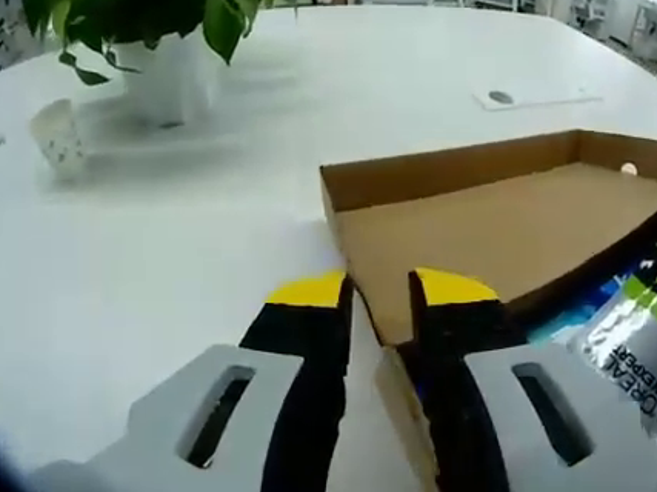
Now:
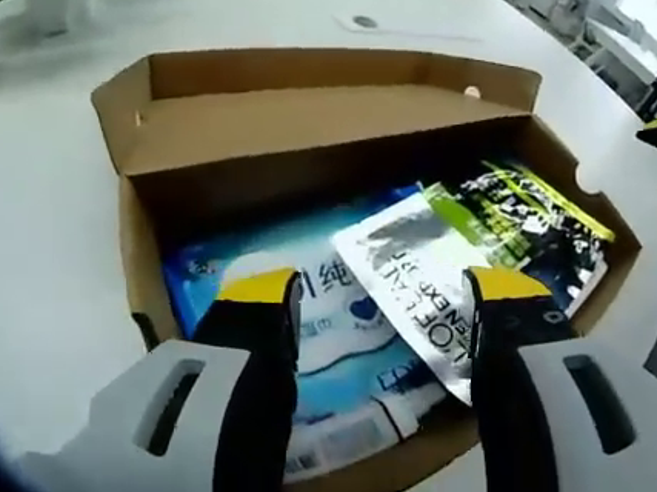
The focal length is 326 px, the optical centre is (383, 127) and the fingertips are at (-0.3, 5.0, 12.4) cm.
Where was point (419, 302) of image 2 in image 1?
[634, 382]
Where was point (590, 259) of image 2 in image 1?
out of view
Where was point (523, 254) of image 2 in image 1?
out of view
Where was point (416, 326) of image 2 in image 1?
[633, 401]
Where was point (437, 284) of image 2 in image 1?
[645, 364]
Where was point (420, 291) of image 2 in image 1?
[634, 373]
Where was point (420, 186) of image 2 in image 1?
[618, 280]
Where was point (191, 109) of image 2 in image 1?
[376, 224]
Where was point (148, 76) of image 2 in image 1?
[327, 191]
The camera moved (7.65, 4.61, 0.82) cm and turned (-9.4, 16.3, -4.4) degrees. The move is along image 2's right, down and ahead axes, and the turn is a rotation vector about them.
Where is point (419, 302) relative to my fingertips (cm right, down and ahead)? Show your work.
Same point in image 1: (634, 382)
Lens distortion: too large to triangulate
Depth ≈ 14.3 cm
Right of the camera ≈ 1.7 cm
Down from the camera ≈ 8.6 cm
Offset = (right, down, depth) - fingertips = (1.7, 8.6, 14.3) - (-0.3, 5.0, 12.4) = (2.0, 3.6, 1.9) cm
Would closing now pinch that exact spot? no
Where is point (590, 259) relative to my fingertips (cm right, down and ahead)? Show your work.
Same point in image 1: out of view, so can't triangulate
Depth ≈ 17.4 cm
Right of the camera ≈ 13.9 cm
Down from the camera ≈ 8.8 cm
Offset = (right, down, depth) - fingertips = (13.9, 8.8, 17.4) - (-0.3, 5.0, 12.4) = (14.2, 3.8, 5.0) cm
Would closing now pinch that exact spot? no
